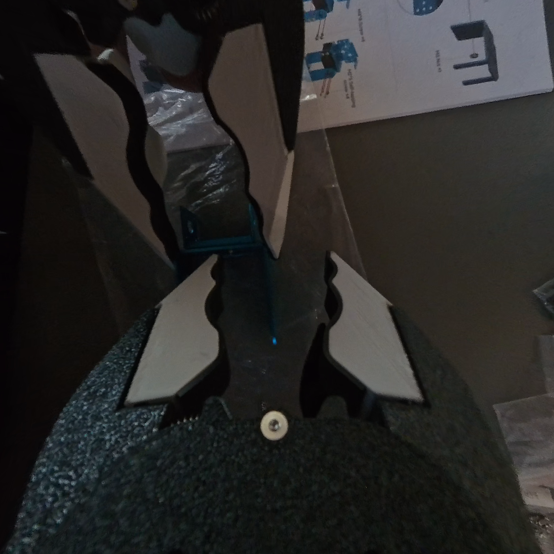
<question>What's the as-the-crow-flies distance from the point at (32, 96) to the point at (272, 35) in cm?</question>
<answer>Around 8.7 centimeters</answer>
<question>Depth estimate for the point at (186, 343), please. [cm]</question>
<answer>Around 7.6 centimeters</answer>
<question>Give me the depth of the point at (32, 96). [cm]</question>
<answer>Around 8.3 centimeters</answer>
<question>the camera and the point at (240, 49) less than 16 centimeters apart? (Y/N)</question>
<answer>Y</answer>
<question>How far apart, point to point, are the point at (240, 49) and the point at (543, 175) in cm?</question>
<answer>Around 20.7 centimeters</answer>
